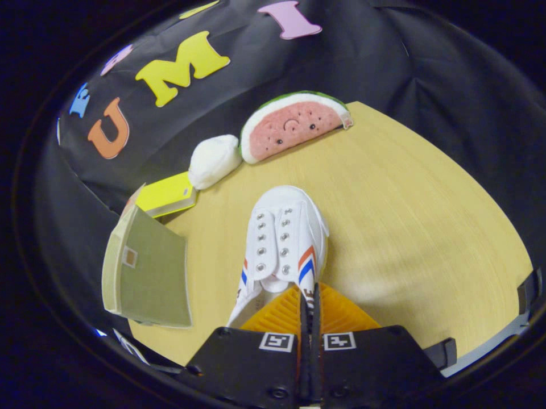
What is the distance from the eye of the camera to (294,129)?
1.236 feet

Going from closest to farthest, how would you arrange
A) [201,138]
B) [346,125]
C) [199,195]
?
[346,125]
[199,195]
[201,138]

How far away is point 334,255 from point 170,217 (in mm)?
554

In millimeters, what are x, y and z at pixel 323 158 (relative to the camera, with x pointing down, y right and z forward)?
(-115, 104, 370)

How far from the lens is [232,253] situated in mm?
326

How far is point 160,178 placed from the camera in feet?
2.523

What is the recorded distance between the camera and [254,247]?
0.164 metres

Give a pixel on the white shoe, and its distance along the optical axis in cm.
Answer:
(282, 239), 16.3 cm

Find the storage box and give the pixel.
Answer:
[147, 272]

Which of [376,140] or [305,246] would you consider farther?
[376,140]

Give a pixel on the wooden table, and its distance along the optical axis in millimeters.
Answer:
[414,227], 188 millimeters

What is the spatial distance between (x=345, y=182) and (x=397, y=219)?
0.121m

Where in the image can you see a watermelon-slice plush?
[292,125]

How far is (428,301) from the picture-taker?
120 mm

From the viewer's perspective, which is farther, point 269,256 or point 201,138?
point 201,138

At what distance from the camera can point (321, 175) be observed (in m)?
0.340

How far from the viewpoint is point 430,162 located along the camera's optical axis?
0.741 feet

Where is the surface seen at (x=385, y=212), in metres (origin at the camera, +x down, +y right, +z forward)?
(0.013, 0.159, 0.225)

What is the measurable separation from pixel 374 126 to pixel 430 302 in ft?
1.443

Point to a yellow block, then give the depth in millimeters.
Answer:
(169, 194), 529 millimeters

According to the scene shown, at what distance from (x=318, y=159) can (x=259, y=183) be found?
0.148m

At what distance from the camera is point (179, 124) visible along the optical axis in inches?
23.56
